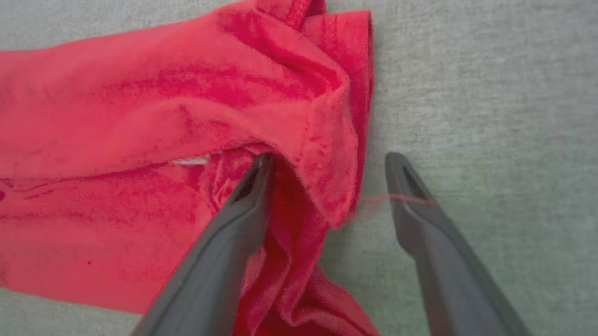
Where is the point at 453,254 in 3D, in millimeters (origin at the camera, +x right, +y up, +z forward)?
(35, -20, 68)

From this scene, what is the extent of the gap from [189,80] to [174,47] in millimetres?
13

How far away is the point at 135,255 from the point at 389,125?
123 mm

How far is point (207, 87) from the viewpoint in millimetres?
124

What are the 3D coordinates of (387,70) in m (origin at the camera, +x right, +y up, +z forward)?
(0.034, 0.038, 0.112)

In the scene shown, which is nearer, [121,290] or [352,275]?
[352,275]

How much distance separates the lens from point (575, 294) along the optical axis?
8.7 cm

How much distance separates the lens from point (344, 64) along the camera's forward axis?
110 millimetres

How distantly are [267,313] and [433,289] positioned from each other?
61mm

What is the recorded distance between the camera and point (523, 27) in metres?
0.097

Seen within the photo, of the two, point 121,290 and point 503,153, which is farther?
point 121,290

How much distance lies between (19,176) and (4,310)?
0.287ft

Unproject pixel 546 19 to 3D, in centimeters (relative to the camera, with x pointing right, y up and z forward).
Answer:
(8.7, 5.2, 9.4)

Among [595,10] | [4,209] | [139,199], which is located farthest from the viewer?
[4,209]

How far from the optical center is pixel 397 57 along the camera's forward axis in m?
0.111

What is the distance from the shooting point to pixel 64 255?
15.9cm

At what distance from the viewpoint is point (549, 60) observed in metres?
0.093

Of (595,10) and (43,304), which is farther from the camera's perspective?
(43,304)

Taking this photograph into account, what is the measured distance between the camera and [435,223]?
75 mm

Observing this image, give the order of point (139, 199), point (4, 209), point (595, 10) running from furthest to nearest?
point (4, 209), point (139, 199), point (595, 10)

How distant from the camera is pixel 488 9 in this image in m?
0.102

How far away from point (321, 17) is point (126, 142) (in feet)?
0.317

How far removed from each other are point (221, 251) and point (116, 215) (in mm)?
101
